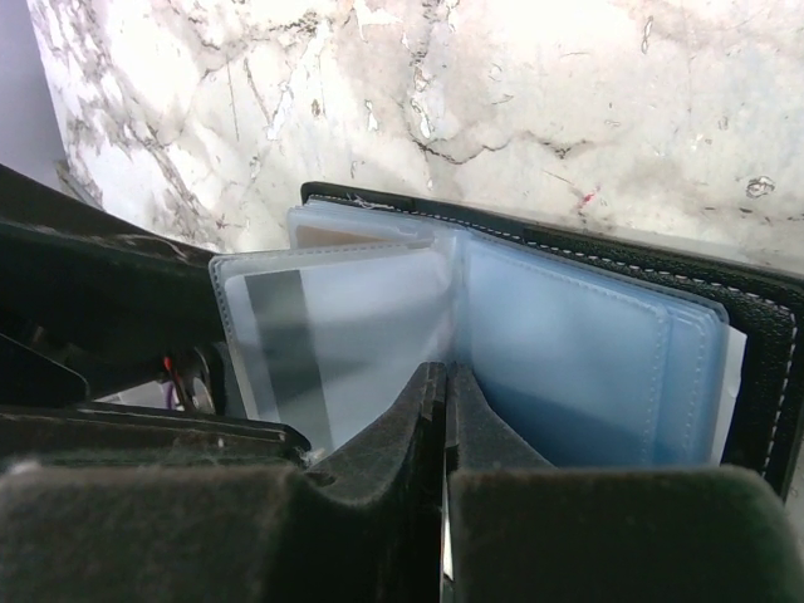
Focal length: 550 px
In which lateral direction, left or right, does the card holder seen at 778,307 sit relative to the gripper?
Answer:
right
